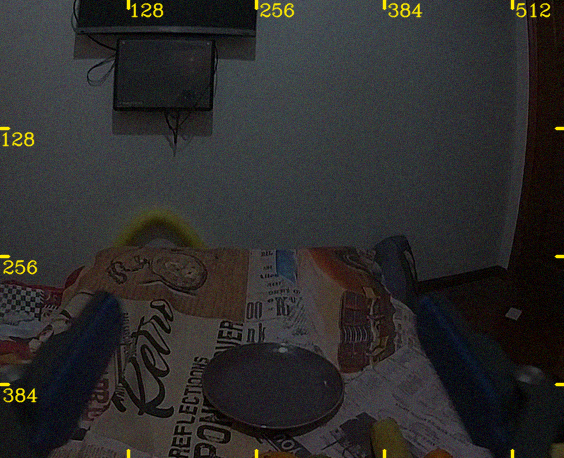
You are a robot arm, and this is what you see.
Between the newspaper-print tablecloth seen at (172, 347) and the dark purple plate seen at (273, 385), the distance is 0.6 feet.
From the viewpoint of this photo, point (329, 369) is 1.8 feet away.
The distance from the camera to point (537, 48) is 5.6 feet.
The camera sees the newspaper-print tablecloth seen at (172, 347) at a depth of 1.9 feet.
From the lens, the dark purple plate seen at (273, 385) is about 1.7 feet away.
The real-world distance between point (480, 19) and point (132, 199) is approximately 6.9 feet.
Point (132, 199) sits 4.9 feet from the camera.
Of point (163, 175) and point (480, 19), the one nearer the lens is point (163, 175).
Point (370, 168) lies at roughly 5.8 feet from the camera.
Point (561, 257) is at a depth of 5.8 feet.
